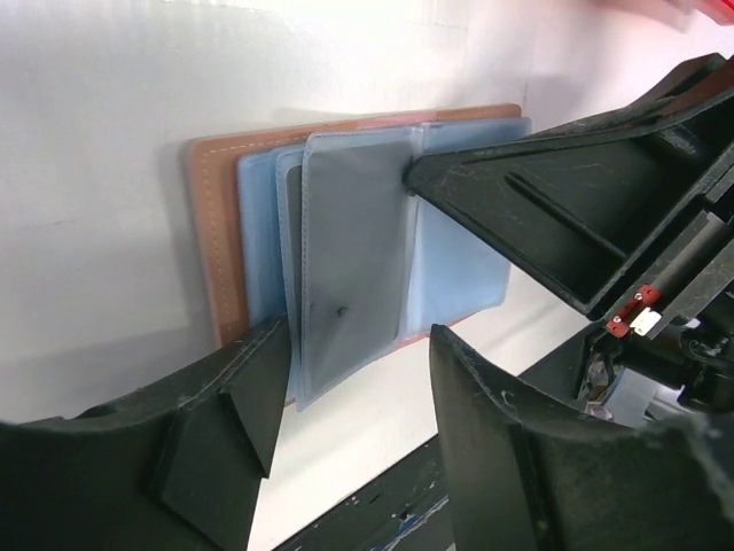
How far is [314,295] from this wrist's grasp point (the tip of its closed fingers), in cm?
1.9

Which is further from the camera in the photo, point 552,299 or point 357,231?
point 552,299

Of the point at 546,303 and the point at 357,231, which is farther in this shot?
the point at 546,303

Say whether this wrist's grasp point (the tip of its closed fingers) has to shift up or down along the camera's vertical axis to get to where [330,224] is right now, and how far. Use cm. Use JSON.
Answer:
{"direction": "up", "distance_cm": 3.2}

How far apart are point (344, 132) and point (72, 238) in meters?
0.085

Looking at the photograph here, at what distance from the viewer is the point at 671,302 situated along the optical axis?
0.481ft

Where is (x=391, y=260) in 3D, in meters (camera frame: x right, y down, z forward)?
(0.012, -0.005, 0.184)

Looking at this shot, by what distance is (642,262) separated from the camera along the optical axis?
0.151 m

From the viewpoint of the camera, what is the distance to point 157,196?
122mm

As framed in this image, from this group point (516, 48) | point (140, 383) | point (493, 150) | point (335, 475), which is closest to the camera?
point (140, 383)

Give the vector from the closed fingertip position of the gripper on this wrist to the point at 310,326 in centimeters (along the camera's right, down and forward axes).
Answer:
(-1.5, 0.4, 1.5)

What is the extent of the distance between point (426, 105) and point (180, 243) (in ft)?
0.340

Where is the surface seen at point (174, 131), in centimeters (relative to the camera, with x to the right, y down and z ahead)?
(-4.9, -3.7, 11.9)

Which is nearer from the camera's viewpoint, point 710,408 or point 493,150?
point 493,150

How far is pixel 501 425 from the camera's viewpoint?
0.231 feet

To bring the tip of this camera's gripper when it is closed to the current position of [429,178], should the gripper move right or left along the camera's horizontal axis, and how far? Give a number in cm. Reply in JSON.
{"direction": "right", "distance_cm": 2.9}

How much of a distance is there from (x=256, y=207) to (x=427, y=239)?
82 mm

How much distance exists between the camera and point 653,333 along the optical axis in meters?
0.150

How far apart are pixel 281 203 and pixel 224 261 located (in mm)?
25

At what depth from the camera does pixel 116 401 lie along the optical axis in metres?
0.082

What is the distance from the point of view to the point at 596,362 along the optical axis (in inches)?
16.04

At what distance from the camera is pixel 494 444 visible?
0.075 meters

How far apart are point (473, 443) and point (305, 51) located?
11.6cm

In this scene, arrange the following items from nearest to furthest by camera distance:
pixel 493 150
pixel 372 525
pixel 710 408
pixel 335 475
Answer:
pixel 493 150, pixel 335 475, pixel 372 525, pixel 710 408

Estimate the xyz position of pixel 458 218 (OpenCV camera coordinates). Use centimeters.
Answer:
(3.5, -2.0, 16.7)

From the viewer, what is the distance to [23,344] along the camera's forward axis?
4.50 inches

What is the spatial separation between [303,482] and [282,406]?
76 mm
